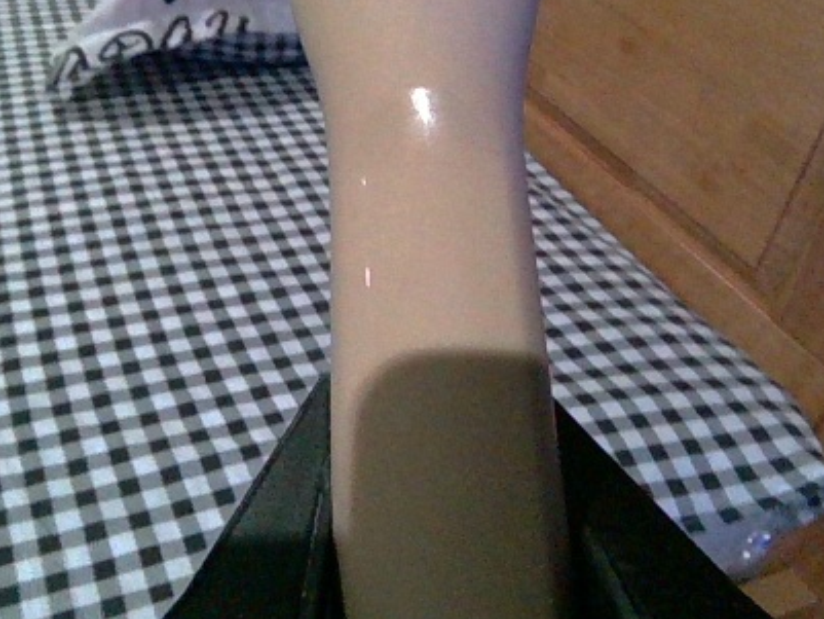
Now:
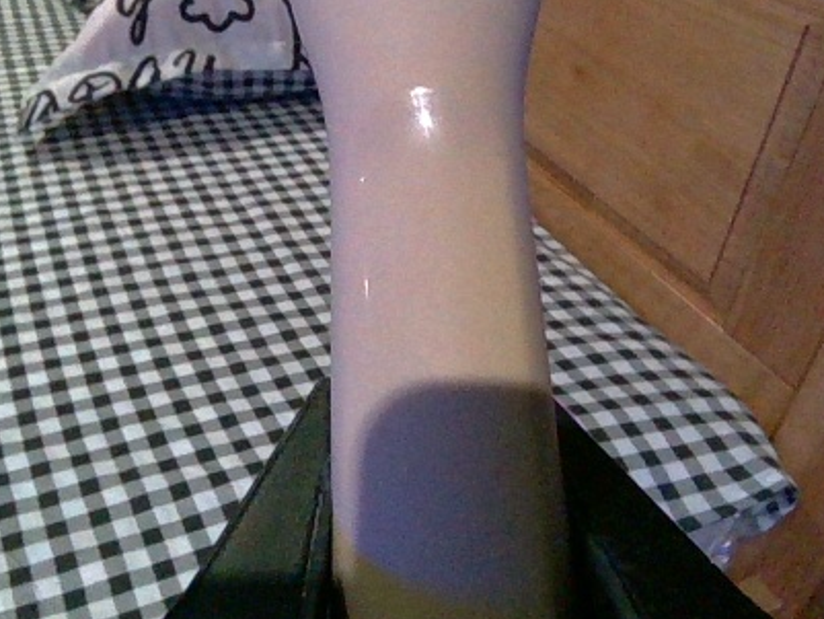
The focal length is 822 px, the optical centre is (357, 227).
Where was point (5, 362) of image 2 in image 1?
[33, 325]
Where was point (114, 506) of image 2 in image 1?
[144, 476]
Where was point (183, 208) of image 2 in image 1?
[214, 173]
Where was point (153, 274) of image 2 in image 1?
[182, 239]
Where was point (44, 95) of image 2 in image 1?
[73, 53]
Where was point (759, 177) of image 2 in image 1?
[818, 161]
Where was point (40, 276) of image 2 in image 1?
[68, 238]
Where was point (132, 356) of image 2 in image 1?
[162, 323]
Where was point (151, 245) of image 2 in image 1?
[180, 209]
